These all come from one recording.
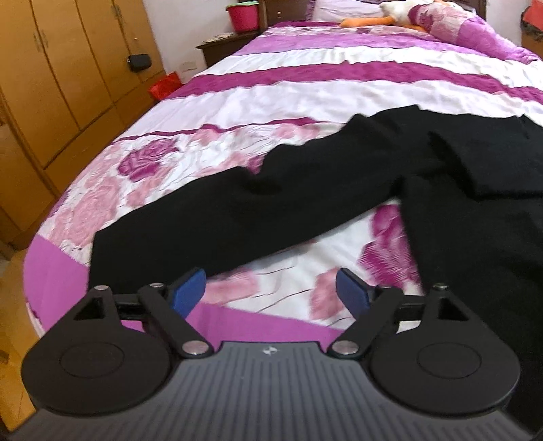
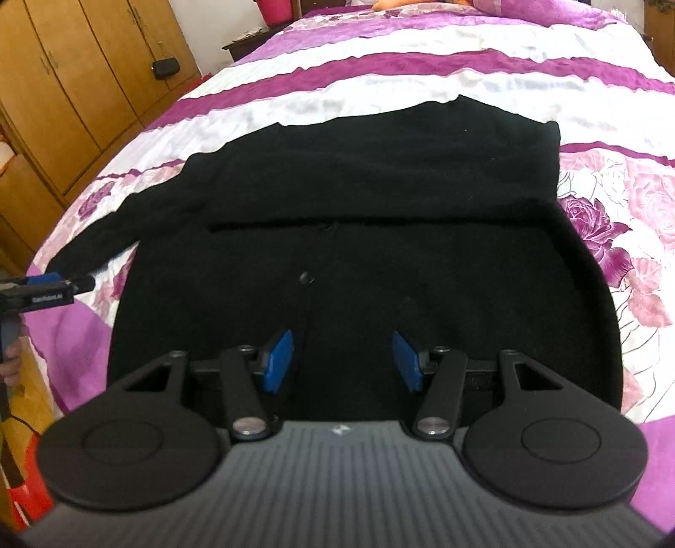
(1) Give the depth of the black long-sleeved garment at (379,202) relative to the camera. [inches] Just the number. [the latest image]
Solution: 10
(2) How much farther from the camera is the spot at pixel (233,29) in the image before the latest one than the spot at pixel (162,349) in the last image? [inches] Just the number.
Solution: 60
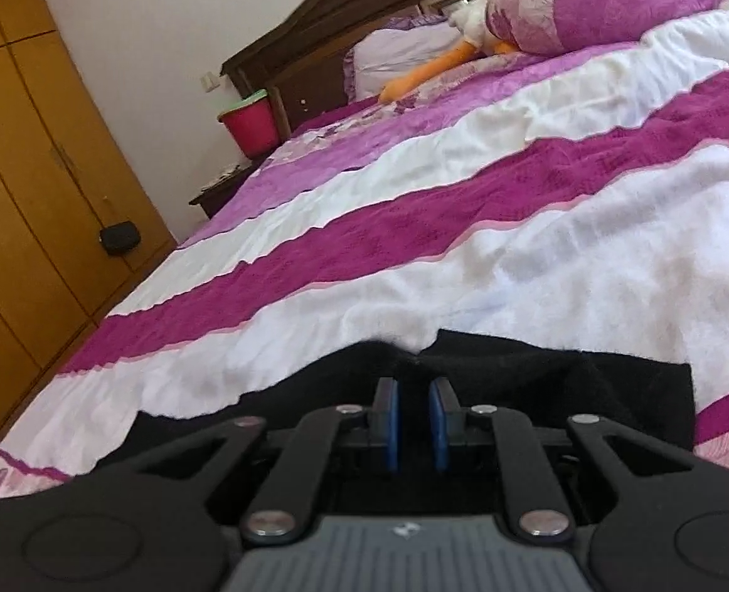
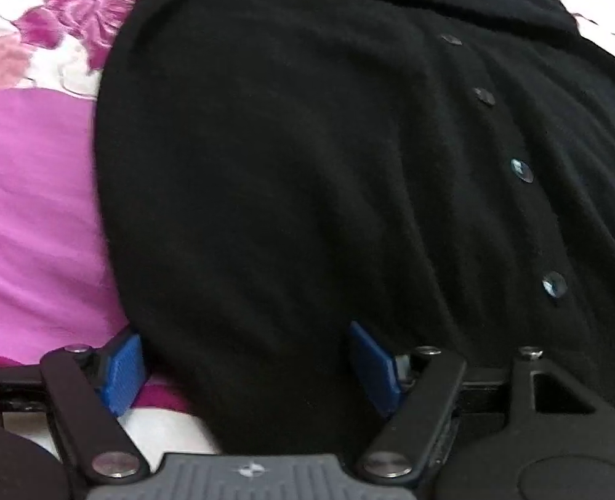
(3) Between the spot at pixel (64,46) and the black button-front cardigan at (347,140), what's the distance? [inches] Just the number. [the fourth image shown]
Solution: 6
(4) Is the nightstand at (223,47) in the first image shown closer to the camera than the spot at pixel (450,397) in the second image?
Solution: nope
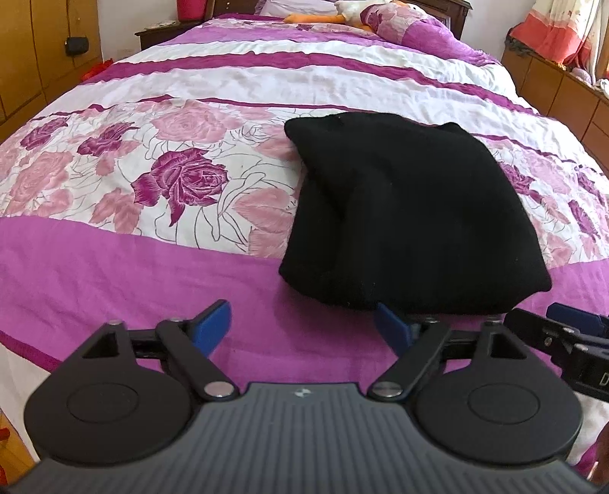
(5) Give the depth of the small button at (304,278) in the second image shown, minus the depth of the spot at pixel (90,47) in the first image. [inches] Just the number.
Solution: -39
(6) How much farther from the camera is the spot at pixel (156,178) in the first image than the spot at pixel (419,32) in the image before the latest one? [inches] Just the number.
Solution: 2
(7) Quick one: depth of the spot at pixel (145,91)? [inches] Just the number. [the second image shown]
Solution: 68
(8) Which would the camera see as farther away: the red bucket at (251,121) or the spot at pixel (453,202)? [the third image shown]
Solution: red bucket at (251,121)
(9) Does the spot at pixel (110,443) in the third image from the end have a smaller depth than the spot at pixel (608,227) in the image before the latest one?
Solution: nope
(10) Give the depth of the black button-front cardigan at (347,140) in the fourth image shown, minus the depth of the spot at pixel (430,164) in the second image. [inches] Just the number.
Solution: -4
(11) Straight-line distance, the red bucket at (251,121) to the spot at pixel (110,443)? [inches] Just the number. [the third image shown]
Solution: 70
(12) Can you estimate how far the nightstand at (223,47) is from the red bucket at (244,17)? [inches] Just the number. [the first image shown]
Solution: 12
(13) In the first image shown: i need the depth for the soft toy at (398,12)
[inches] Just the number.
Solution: 38
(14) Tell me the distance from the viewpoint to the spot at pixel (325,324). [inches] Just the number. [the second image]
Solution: 8
